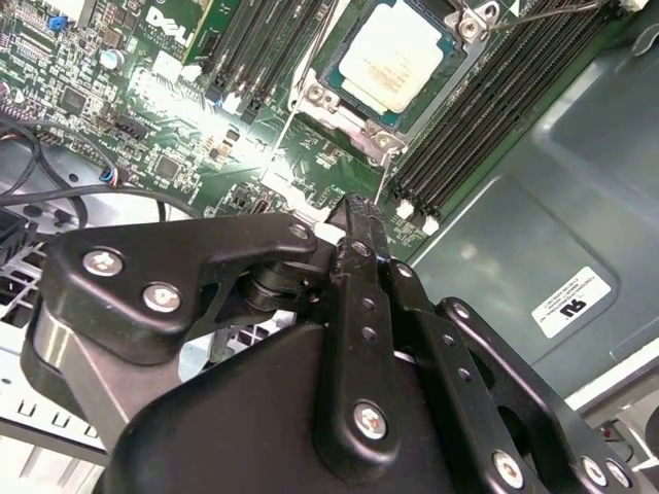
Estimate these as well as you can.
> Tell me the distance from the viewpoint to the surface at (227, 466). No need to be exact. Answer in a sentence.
That's 53 mm.
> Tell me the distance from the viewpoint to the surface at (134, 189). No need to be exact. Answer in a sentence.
That's 241 mm.
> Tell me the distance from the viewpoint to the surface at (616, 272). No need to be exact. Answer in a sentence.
That's 152 mm.
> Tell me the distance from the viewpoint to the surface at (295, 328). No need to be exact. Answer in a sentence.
That's 85 mm.
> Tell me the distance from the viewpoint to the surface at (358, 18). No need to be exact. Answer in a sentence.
That's 202 mm.
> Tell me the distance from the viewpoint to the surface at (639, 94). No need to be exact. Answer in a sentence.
That's 187 mm.
